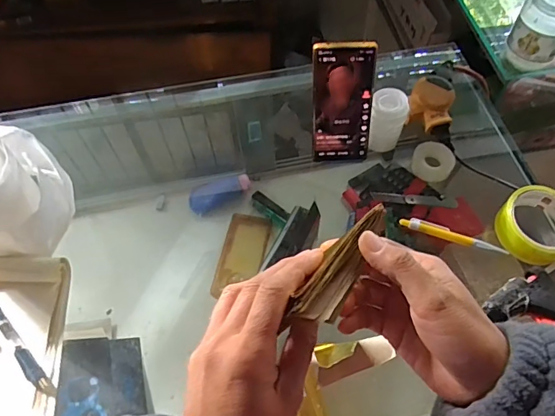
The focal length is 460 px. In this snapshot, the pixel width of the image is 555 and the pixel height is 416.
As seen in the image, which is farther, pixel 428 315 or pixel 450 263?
pixel 450 263

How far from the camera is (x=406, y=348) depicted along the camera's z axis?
310mm

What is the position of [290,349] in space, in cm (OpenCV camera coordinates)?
(0.8, 8.6, 27.8)

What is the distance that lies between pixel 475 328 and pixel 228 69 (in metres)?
1.360

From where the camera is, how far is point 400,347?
1.033 ft

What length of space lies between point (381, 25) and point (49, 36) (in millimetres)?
926

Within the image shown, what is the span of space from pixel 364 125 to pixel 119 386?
496 millimetres

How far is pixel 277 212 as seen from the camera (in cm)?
81.3

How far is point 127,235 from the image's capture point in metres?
0.804

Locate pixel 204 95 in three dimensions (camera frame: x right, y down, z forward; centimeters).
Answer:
(-11.8, -18.4, 75.7)

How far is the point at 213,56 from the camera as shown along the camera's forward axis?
1.459 m

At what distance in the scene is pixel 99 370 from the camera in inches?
26.33

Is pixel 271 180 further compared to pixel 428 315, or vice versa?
pixel 271 180

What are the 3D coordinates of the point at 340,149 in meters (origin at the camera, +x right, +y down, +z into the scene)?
(0.082, -0.076, 0.591)

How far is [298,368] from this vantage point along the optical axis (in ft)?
0.905

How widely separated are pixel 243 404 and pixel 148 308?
0.536 metres

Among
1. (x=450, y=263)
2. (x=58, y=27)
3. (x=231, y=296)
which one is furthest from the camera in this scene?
(x=58, y=27)

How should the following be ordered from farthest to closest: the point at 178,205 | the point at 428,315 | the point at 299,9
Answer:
1. the point at 299,9
2. the point at 178,205
3. the point at 428,315

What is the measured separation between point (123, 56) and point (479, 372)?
4.681 feet

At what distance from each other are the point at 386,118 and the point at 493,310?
258mm

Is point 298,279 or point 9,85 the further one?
point 9,85

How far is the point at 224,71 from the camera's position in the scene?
1.485 metres

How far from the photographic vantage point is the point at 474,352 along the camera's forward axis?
0.254 m
